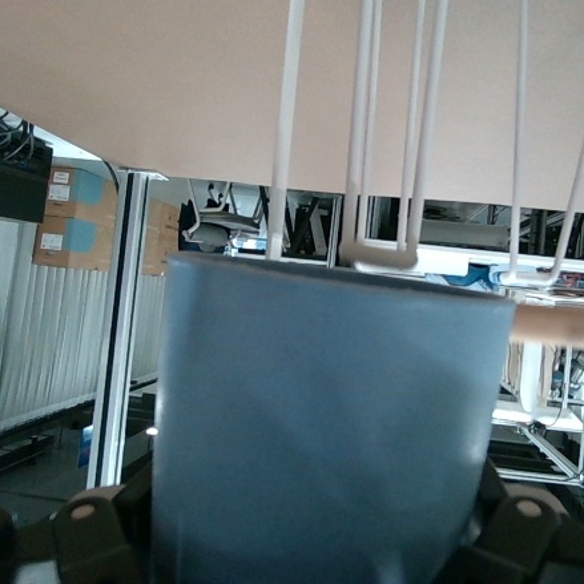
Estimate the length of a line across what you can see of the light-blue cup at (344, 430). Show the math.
True size ≈ 6.6 cm
Edges: (157, 415), (487, 443)
Size in pixels = √((487 - 157)² + (443 - 415)²) = 331 px
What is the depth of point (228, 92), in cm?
46.3
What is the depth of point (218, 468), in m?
0.094
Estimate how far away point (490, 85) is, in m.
0.396
